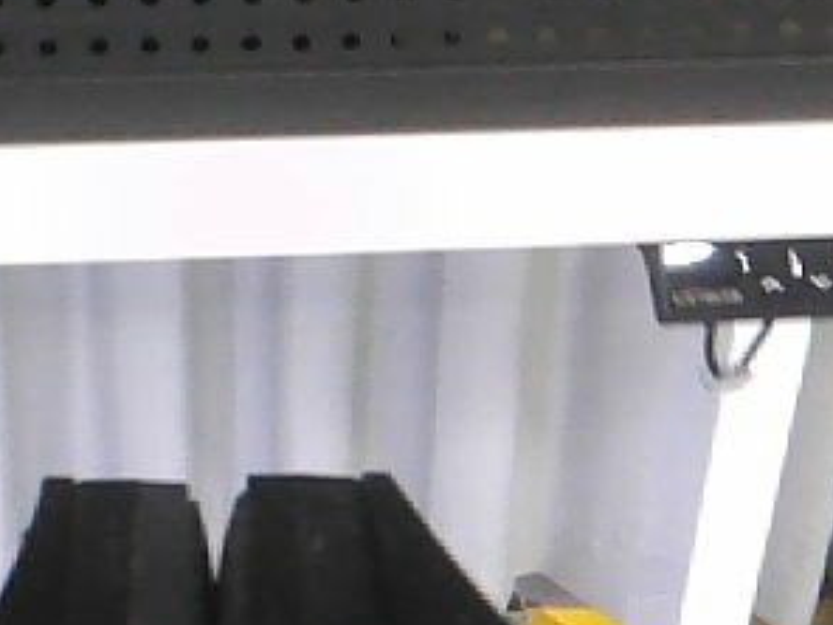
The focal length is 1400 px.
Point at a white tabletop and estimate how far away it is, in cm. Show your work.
Position in the image: (164, 190)
Edges: (214, 141), (218, 257)
Size in the image = √((218 − 214)² + (257 − 141)²) = 116 px
Actual size ≈ 3.8 cm
Depth = focal length × actual size ÷ size in the image = 1400 × 3.8 ÷ 116 = 45.9 cm
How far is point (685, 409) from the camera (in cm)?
84.6
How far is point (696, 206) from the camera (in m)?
0.46
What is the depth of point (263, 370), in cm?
134.3
